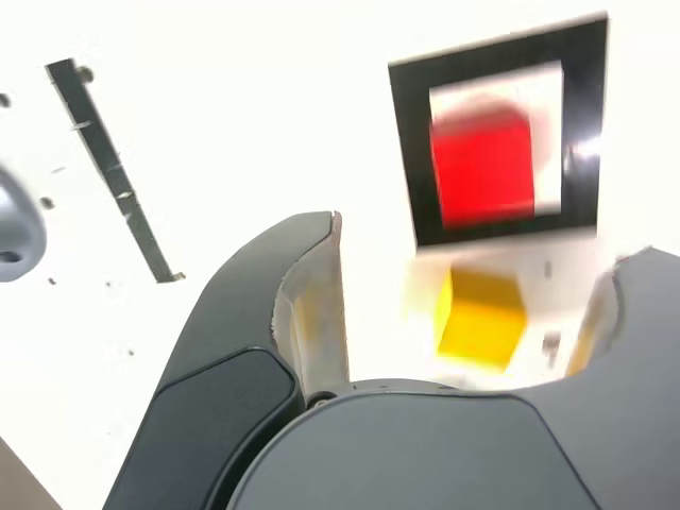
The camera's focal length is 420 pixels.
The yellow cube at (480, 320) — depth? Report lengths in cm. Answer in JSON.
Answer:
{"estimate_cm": 22.4}
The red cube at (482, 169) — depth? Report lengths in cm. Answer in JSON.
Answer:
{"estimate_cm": 18.1}
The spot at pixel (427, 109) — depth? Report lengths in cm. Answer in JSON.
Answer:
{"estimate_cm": 21.2}
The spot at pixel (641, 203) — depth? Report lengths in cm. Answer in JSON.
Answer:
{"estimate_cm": 21.4}
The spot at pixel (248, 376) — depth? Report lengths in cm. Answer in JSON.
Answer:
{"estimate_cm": 7.0}
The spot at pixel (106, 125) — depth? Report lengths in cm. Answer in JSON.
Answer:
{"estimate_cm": 24.9}
